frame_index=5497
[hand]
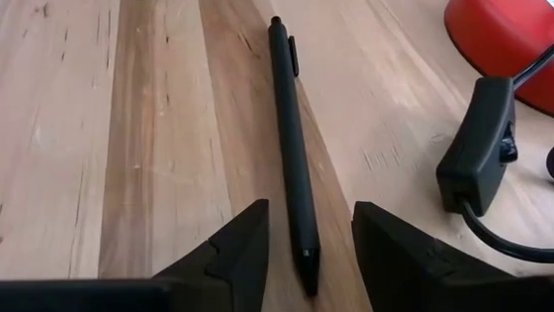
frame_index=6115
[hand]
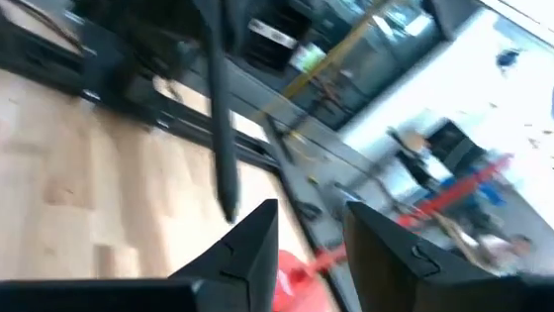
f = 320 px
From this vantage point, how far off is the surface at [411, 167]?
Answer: approx. 336.7 cm
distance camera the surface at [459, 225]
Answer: approx. 322.6 cm
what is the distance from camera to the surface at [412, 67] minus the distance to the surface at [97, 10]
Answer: approx. 442.7 cm
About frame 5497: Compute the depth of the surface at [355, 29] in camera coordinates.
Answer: approx. 19.2 cm
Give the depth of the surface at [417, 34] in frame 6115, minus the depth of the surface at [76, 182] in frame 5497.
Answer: 430.7 cm
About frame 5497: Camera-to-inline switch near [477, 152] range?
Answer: approx. 11.1 cm
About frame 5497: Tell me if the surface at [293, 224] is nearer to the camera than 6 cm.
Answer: nope
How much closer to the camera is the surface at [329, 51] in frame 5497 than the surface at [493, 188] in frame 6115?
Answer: 337.5 cm
